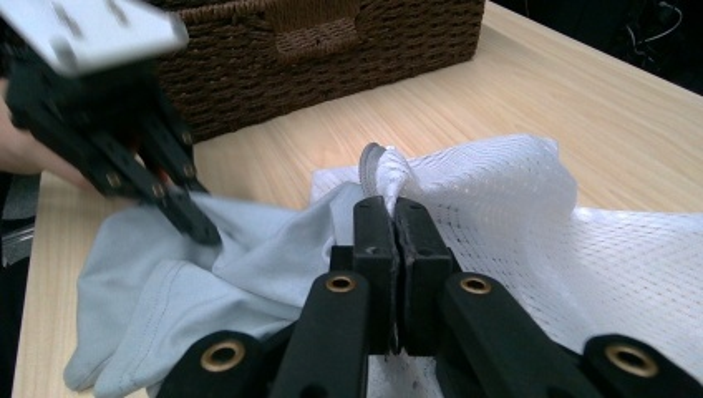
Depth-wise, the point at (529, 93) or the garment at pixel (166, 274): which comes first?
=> the garment at pixel (166, 274)
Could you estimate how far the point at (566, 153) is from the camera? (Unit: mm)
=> ~310 millimeters
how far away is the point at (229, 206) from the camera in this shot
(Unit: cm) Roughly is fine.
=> ~22 centimeters
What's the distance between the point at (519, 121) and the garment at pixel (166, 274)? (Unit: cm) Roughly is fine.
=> ~32 centimeters
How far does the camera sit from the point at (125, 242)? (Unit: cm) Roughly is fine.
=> ~25 centimeters
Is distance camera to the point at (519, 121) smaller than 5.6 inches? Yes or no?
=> no
